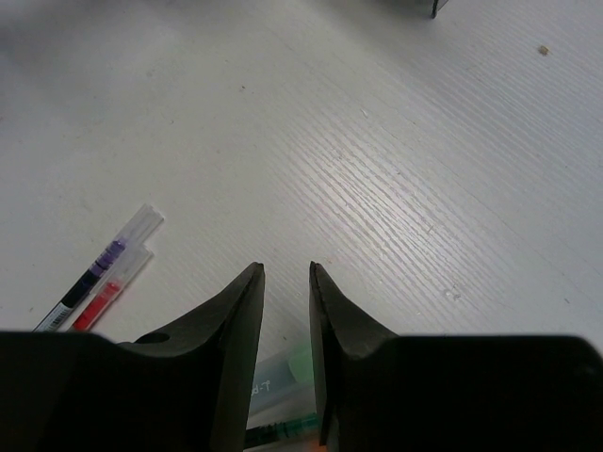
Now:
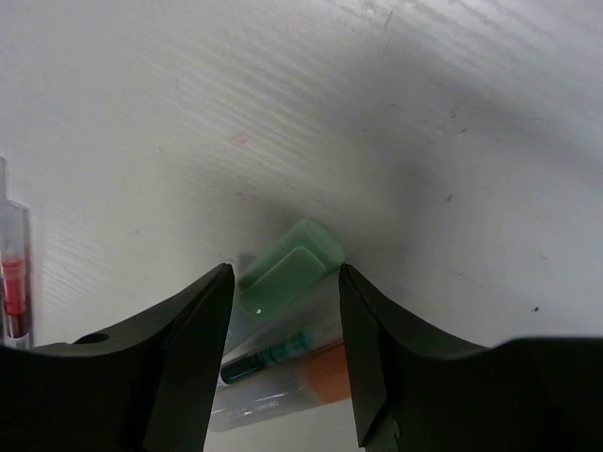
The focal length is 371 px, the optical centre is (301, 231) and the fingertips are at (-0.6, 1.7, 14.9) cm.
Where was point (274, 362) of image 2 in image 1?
[286, 436]
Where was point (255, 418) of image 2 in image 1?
out of view
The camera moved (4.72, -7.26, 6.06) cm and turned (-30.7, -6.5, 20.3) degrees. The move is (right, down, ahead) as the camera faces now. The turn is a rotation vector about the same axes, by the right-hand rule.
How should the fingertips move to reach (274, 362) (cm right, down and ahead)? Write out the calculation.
Same point in image 1: (286, 436)
Lens distortion: small
Corrected for the turn = (286, 436) rotated by (30.7, 6.5, -20.3) degrees = (358, 210)
Disparity in y = 210 - 362 = -152 px
Pixels from centre = 210 - 231 = -21 px
Depth = (focal length · move down - pixels from centre · move ahead) / disparity = (371 · (-7.26) - (-21) · 6.06) / (-152) = (-2693.46 - (-127.26)) / (-152) = -2566.2 / (-152) = 16.9 cm
Right of the camera = (x - centre x) · depth / focal length = (274 - 301) · 16.9 / 371 = -1.2 cm
Down from the camera = (y - centre y) · depth / focal length = (362 - 231) · 16.9 / 371 = 6.0 cm
From the fingertips = (right, down, depth) - fingertips = (-1.2, 6.0, 16.9) - (-0.6, 1.7, 14.9) = (-0.6, 4.3, 2.0) cm
Between the fingers? no
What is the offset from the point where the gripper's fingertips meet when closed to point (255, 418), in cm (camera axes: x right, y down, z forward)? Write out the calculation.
Same point in image 1: out of view, so can't triangulate
Estimated depth ≈ 19.0 cm
Right of the camera = (x - centre x) · depth / focal length = (255 - 301) · 19.0 / 371 = -2.4 cm
Down from the camera = (y - centre y) · depth / focal length = (418 - 231) · 19.0 / 371 = 9.6 cm
From the fingertips = (right, down, depth) - fingertips = (-2.4, 9.6, 19.0) - (-0.6, 1.7, 14.9) = (-1.8, 7.9, 4.1) cm
Between the fingers? no
